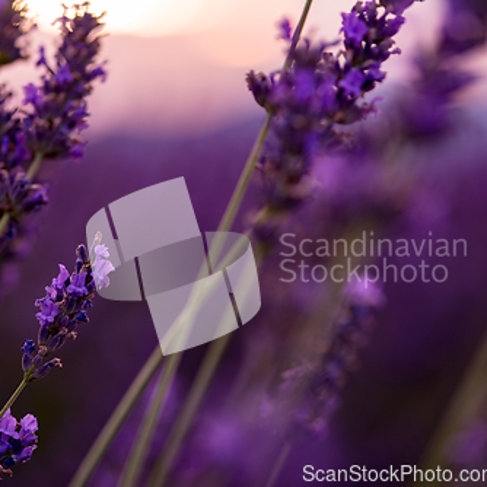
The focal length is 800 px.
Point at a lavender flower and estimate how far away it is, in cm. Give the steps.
Location: (331, 363)
Opposite edges: (293, 435), (372, 286)
Apparent size = √((372 - 293)² + (435 - 286)²) = 169 px
Real size ≈ 6.7 cm
Distance = focal length · real size / apparent size = 800 · 6.7 / 169 = 31.7 cm
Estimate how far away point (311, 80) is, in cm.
23.4
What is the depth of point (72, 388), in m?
0.518
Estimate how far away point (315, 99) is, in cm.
23.6
